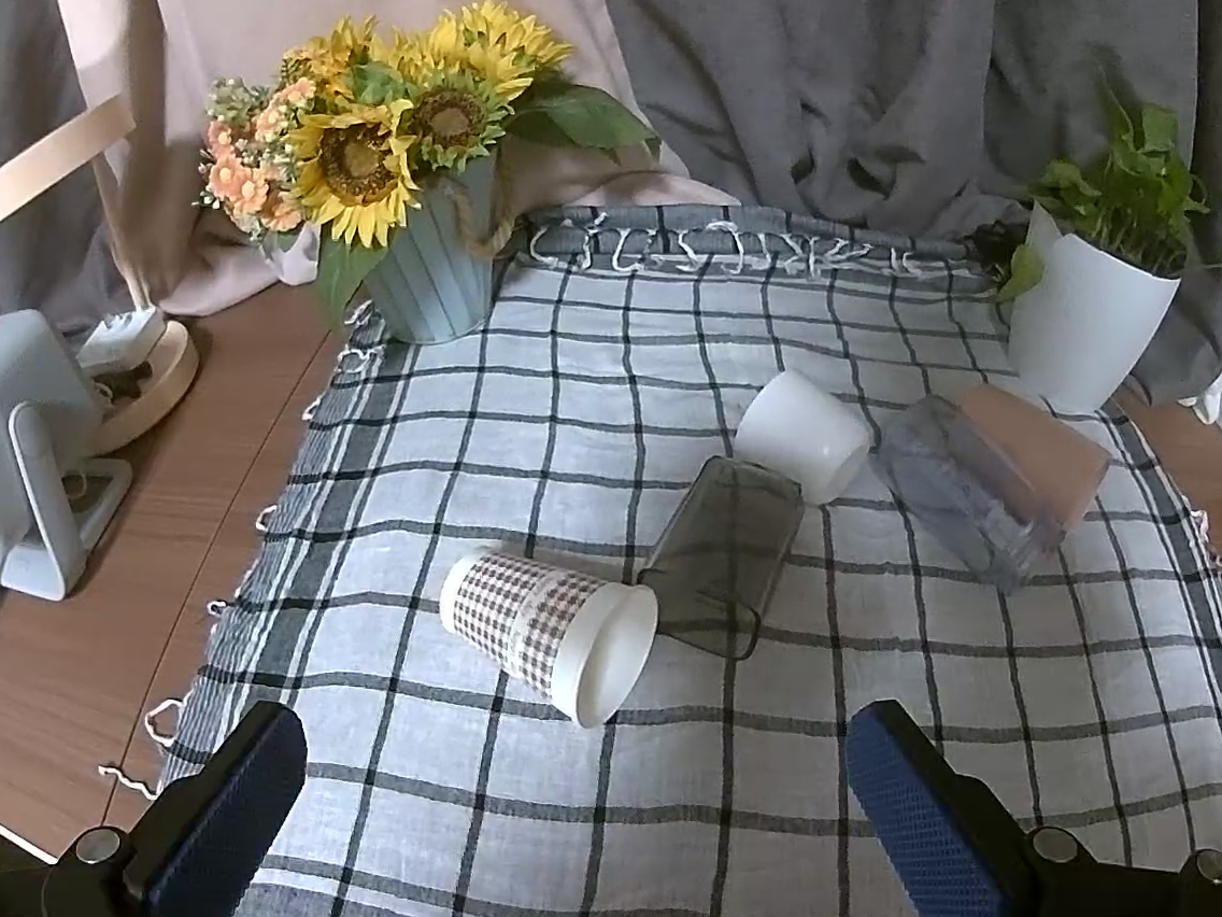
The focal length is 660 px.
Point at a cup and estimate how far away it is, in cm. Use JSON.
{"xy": [573, 635], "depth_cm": 28.4}
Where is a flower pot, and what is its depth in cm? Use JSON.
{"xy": [1081, 329], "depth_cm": 38.6}
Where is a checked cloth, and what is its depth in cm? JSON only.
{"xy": [681, 869], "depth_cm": 27.2}
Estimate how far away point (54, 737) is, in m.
0.326
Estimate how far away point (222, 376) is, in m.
0.557
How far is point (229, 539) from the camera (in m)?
0.424
